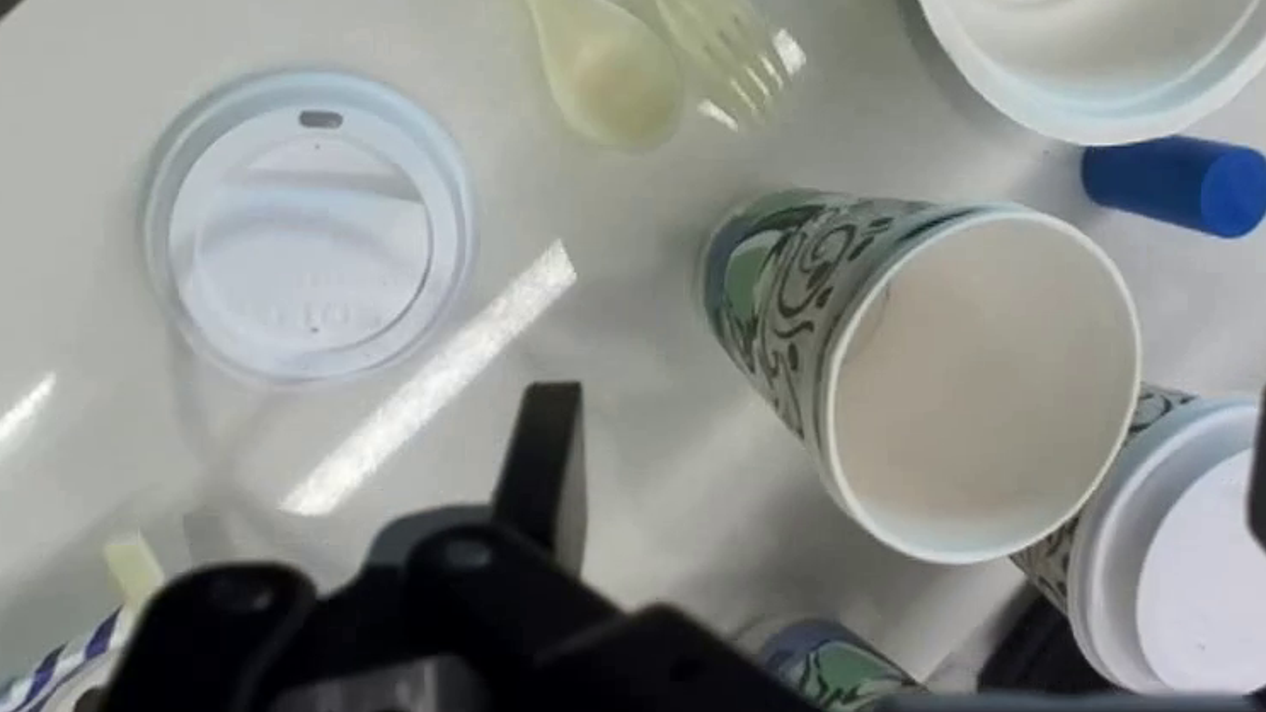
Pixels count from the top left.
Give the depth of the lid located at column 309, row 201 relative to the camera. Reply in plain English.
The depth of the lid located at column 309, row 201 is 337 mm.
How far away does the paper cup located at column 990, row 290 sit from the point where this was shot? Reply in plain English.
From the viewpoint of this photo, the paper cup located at column 990, row 290 is 308 mm away.
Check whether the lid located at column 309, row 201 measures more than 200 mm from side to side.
No
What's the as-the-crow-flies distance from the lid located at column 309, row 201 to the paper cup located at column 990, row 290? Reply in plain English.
A straight line from the lid located at column 309, row 201 to the paper cup located at column 990, row 290 would be 181 mm long.
